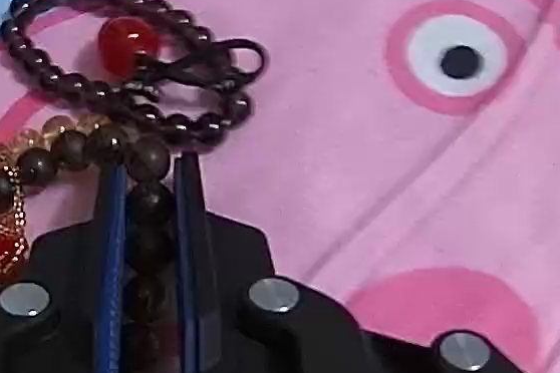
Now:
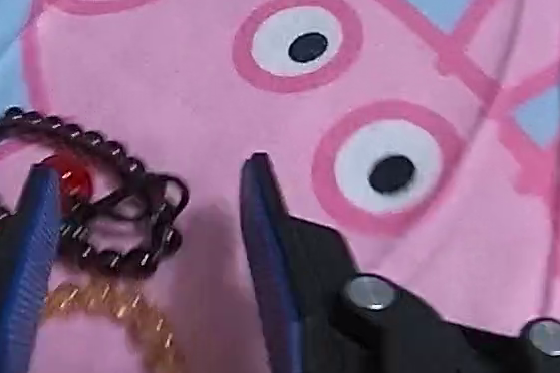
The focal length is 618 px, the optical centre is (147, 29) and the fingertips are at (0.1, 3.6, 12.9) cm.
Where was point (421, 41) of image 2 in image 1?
out of view
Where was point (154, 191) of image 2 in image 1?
[225, 60]
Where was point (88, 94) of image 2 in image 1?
out of view
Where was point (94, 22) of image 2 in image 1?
out of view
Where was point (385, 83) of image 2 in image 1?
out of view
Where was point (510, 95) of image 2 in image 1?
out of view
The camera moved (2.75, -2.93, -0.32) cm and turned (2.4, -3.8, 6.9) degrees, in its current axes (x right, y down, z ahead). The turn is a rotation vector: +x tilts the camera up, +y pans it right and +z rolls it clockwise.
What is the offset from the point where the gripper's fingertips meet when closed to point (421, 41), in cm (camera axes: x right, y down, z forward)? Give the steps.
Match in image 1: out of view, so can't triangulate
Estimated depth ≈ 14.8 cm
Right of the camera ≈ 7.1 cm
Down from the camera ≈ 0.3 cm
Offset = (right, down, depth) − fingertips = (7.1, 0.3, 14.8) − (0.1, 3.6, 12.9) = (7.0, -3.3, 1.9) cm
Would the fingertips close on that exact spot? no
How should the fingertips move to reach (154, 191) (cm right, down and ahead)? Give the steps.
Match in image 1: (225, 60)
Lens distortion: small
Corrected for the turn = (225, 60) rotated by (-2.4, 3.8, -6.9) degrees = (272, 74)
Parallax in x = 272 − 154 = 118 px
Pixels from centre = 272 − 147 = 125 px
Depth = (focal length × move right − pixels from centre × move ahead) ÷ parallax = (618 × 2.75 − 125 × (-0.32)) ÷ 118 = (1699.5 − (-40)) ÷ 118 = 1739.5 ÷ 118 = 14.7 cm
Right of the camera = (x − centre x) × depth ÷ focal length = (154 − 147) × 14.7 ÷ 618 = 0.2 cm
Down from the camera = (y − centre y) × depth ÷ focal length = (191 − 29) × 14.7 ÷ 618 = 3.9 cm
Offset = (right, down, depth) − fingertips = (0.2, 3.9, 14.7) − (0.1, 3.6, 12.9) = (0.1, 0.3, 1.8) cm
Would the fingertips close on that exact spot? no
